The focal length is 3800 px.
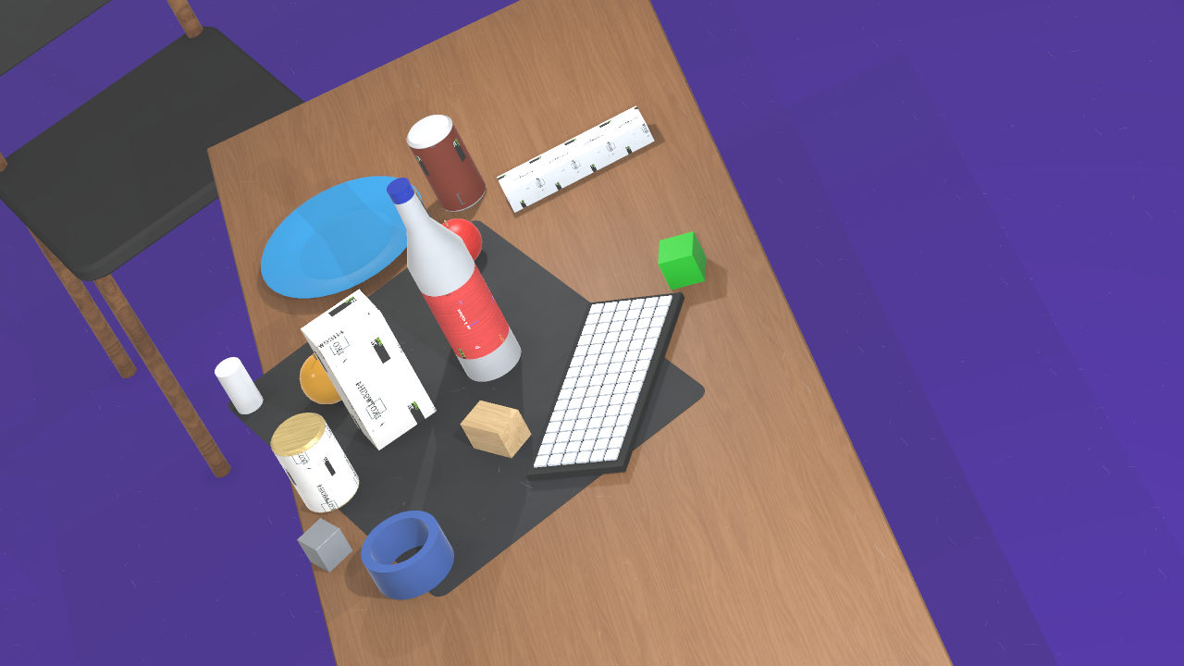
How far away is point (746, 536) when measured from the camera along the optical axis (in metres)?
4.385

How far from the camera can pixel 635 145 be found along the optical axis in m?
5.020

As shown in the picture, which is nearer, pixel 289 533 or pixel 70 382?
pixel 289 533

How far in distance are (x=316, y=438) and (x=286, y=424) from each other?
61 millimetres

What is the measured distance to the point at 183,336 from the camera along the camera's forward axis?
20.670 feet

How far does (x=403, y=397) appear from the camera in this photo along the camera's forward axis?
474.6 centimetres

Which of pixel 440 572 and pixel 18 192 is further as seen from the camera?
pixel 18 192

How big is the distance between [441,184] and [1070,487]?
96.7 centimetres

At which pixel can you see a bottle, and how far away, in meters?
[455, 290], 4.691 meters

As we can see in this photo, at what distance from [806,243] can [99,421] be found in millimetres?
1225

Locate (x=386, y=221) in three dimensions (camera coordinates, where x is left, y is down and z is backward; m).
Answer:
(0.277, -0.150, -5.119)

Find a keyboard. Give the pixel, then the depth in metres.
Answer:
(606, 387), 4.656 metres

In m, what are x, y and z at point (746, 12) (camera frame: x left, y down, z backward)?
(-0.258, -0.536, -6.363)

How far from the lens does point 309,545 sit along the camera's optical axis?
4.615 metres

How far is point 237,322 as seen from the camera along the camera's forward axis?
20.573 feet

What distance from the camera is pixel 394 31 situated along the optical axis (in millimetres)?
6737

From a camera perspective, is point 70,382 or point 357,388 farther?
point 70,382

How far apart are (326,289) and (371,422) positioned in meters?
0.350

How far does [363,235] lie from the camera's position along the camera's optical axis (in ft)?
16.783
